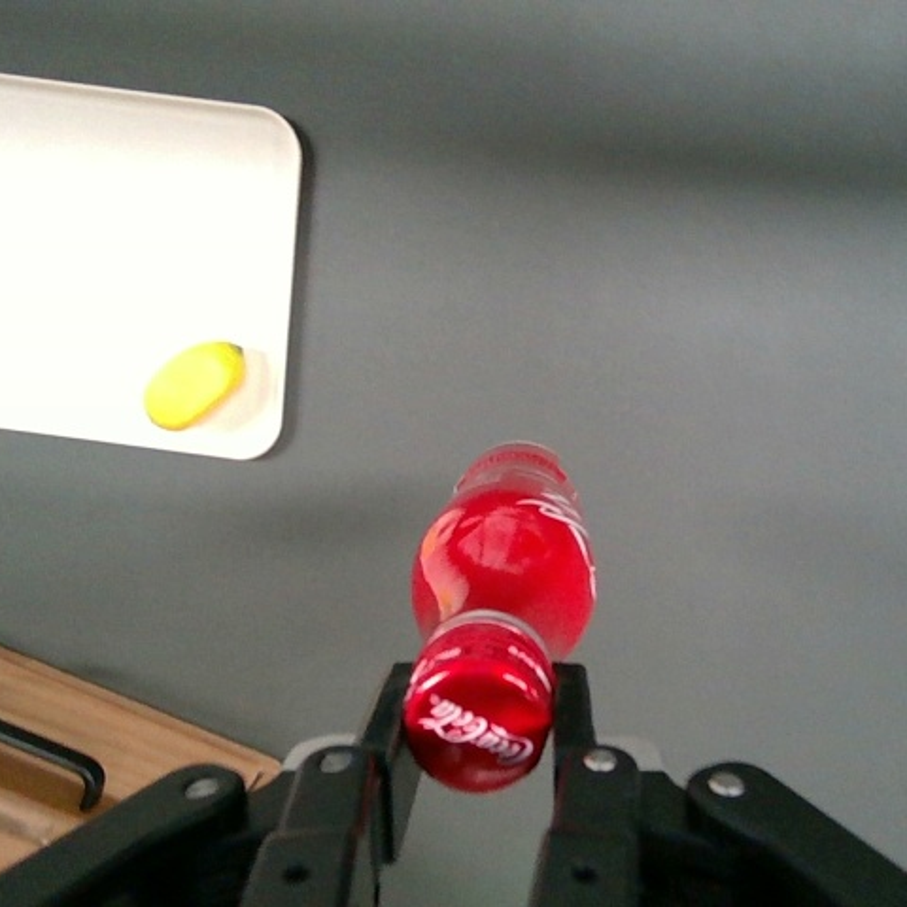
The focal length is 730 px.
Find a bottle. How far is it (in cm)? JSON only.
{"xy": [503, 565], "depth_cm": 17.9}
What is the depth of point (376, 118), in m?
0.543
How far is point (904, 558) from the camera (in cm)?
59.2
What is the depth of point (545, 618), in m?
0.177
